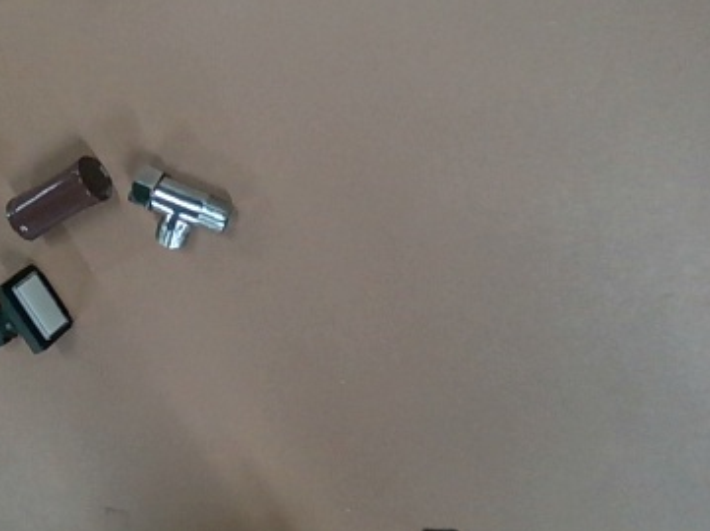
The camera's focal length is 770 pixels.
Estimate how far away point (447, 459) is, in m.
0.484
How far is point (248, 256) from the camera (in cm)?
46.1
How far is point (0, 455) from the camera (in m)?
0.583
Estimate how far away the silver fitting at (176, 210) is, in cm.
46.4
